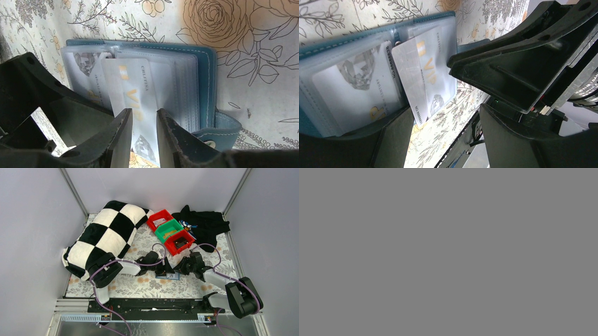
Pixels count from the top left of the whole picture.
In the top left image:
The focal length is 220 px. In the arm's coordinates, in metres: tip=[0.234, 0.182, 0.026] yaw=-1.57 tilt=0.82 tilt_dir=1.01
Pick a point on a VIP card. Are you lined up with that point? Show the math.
VIP card: pixel (136, 88)
Where the gripper would land if lowered straight down: (153, 106)
Gap right in the picture ≈ -0.017 m
Gap up in the picture ≈ 0.009 m
Picture right, in the arm's axes = (cos(yaw), sin(yaw)) = (cos(-1.57), sin(-1.57)) = (0.001, -1.000)
Picture up, in the arm's axes = (-sin(yaw), cos(yaw)) = (1.000, 0.001)
Move = gap right × picture right + gap up × picture up = -0.017 × (0.001, -1.000) + 0.009 × (1.000, 0.001) = (0.009, 0.017) m
New position = tip + move = (0.234, 0.182) + (0.009, 0.017) = (0.243, 0.199) m
Distance to move = √(0.009² + 0.017²) = 0.019 m
Lined up (within 0.02 m)? 0.019 < 0.02, so yes
